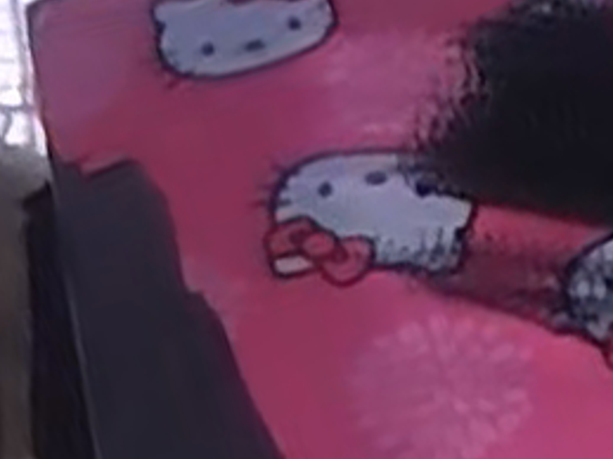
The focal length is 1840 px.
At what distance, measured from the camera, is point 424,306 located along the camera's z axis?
2.237 ft

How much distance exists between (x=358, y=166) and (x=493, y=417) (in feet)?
0.475

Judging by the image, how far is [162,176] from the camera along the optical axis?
76.5cm

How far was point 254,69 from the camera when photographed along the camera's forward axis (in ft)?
2.670

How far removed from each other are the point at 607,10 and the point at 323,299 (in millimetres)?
193

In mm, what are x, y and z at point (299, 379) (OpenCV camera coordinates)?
(-2, 54, 668)

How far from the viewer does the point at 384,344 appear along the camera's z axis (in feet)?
2.210

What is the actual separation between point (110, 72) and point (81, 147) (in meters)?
0.062

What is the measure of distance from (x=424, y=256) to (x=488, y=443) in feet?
0.303

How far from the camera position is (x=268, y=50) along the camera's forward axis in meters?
0.821

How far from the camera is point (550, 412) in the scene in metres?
0.635

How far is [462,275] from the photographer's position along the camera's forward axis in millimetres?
685

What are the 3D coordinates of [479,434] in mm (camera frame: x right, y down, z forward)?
(59, 70, 633)

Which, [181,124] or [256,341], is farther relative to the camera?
[181,124]

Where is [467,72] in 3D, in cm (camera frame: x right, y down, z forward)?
(6.5, -6.4, 74.4)

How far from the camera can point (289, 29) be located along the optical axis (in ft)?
2.724

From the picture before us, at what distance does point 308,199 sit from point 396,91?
6.3 centimetres

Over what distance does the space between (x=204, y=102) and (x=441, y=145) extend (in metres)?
0.128

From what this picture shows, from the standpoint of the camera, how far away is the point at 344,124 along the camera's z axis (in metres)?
0.766

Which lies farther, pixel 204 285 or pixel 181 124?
pixel 181 124
